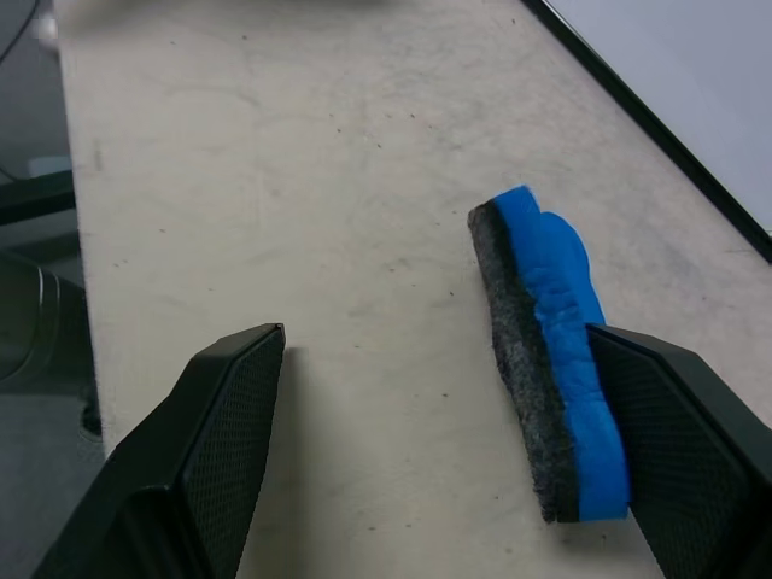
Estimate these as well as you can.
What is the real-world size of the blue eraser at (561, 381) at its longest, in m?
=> 0.072 m
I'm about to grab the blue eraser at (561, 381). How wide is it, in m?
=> 0.020 m
